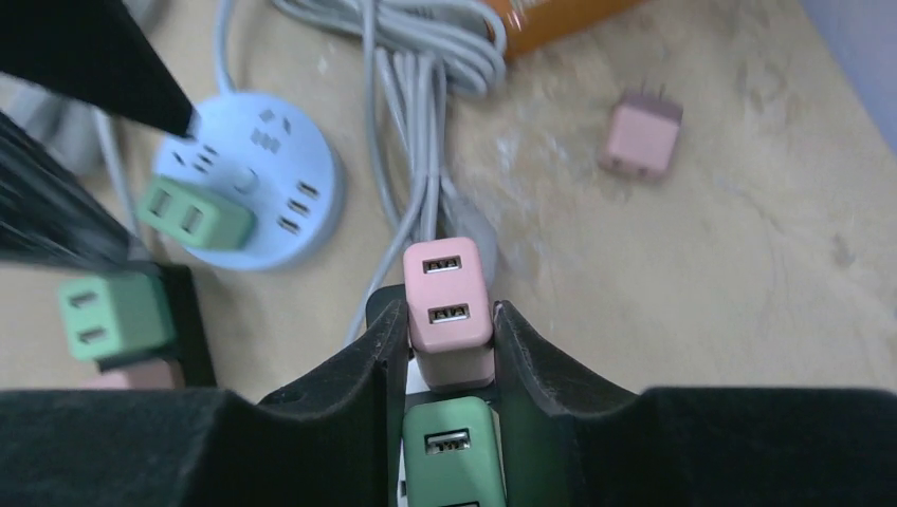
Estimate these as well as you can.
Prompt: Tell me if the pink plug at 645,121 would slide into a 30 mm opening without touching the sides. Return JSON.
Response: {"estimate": false}

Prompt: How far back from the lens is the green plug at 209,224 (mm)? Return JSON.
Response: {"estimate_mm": 227}

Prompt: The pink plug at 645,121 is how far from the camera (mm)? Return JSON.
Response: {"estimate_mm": 287}

